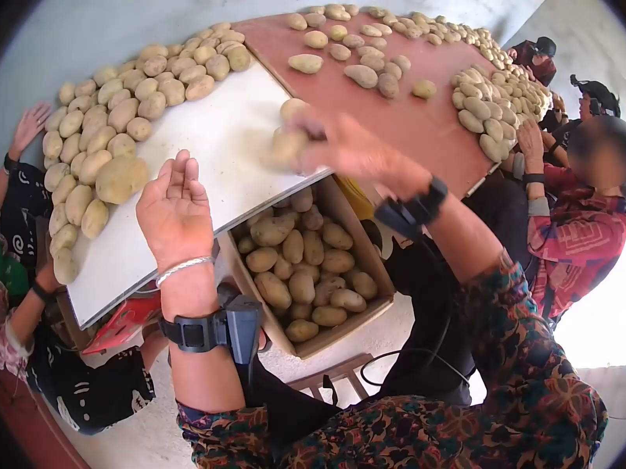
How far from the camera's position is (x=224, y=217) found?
1.154ft

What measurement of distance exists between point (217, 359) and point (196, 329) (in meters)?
0.043

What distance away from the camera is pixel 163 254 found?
0.181 metres

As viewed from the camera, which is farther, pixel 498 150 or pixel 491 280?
pixel 498 150

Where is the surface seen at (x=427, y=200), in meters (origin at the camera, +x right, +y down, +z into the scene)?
(0.120, -0.037, 0.231)

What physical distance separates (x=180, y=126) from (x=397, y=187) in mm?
403

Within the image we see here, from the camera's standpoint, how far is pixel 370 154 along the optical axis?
226mm

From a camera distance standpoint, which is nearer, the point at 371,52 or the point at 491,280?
the point at 491,280

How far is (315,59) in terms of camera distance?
40.7cm

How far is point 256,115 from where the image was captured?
0.401 meters

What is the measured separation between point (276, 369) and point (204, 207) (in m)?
0.592

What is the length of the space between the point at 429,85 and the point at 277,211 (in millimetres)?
523

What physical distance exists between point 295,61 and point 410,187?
15.45 inches

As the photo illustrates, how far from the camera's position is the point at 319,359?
689mm

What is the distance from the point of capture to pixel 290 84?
445 millimetres

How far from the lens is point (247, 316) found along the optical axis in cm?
20.7

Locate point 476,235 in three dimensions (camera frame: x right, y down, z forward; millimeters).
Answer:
(181, 0, 222)

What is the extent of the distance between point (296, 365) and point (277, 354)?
7.1cm

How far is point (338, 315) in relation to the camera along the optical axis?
547 mm

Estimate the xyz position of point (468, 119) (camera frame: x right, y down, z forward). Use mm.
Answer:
(413, -314, 491)
